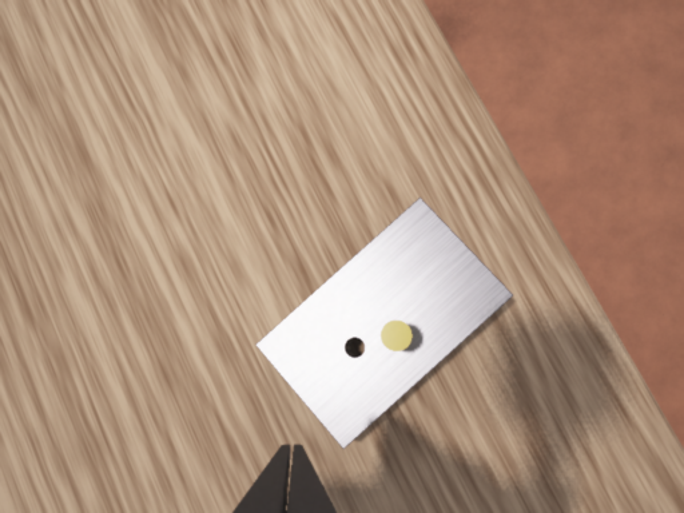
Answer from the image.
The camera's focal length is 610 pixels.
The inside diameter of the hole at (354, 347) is 10 mm.
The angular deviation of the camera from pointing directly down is 10 deg.
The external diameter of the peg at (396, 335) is 13 mm.
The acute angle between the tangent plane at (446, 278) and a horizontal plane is 0 deg.
